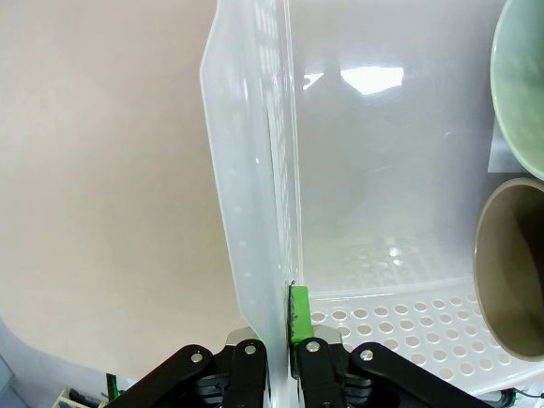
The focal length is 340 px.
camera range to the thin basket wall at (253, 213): 8.8 cm.
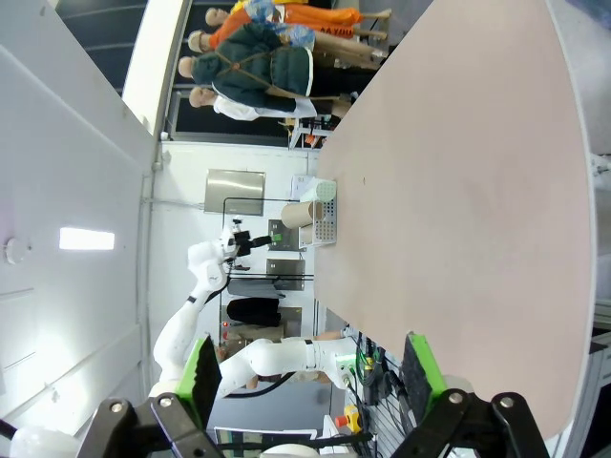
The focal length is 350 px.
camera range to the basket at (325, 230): 107.8 cm.
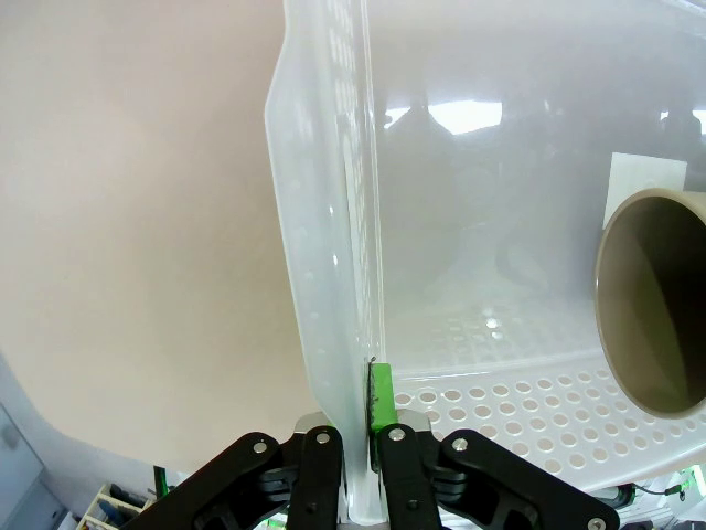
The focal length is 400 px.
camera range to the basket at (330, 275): 9.1 cm.
